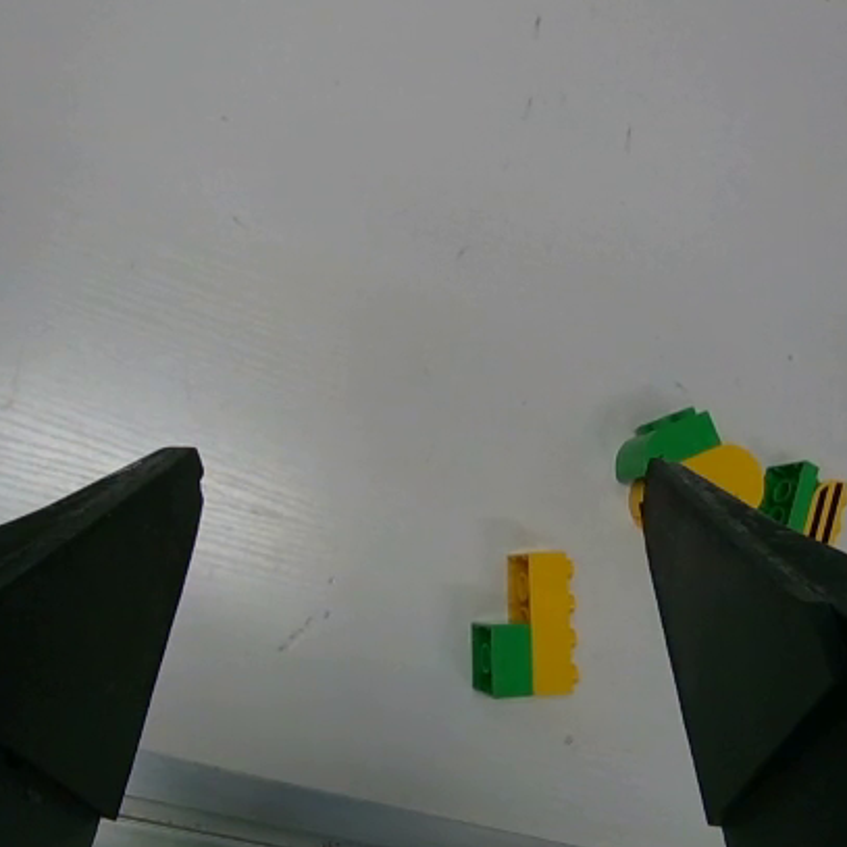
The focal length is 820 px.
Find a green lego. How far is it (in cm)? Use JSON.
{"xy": [502, 646], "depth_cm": 36.4}
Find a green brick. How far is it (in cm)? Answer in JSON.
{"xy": [789, 483], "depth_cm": 43.2}
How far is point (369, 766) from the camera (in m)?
0.368
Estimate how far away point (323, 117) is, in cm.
43.3
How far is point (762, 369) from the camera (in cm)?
47.0
